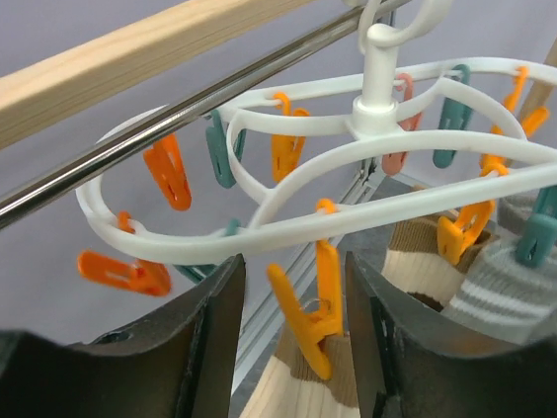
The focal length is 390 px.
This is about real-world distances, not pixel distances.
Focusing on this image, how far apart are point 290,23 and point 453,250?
360 mm

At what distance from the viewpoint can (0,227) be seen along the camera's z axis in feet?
0.439

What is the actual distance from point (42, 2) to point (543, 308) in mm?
372

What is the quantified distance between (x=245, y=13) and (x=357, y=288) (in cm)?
10.2

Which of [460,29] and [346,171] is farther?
[346,171]

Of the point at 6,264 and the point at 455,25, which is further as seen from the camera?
the point at 455,25

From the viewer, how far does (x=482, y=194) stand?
173 mm

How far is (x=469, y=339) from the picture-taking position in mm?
68

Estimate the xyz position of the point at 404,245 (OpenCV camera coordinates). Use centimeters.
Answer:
(8.3, 2.4, 25.1)

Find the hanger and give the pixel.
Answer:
(374,208)

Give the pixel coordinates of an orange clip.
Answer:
(319,317)

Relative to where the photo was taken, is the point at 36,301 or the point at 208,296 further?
the point at 36,301

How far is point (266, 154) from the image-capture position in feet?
1.796

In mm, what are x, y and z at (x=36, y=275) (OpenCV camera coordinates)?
(-208, 57, 339)

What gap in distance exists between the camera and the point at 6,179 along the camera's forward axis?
0.287 metres

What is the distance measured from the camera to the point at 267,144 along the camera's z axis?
1.773 feet

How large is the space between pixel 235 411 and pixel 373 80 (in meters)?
0.566

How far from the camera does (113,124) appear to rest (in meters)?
0.339

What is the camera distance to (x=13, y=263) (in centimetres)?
31.8
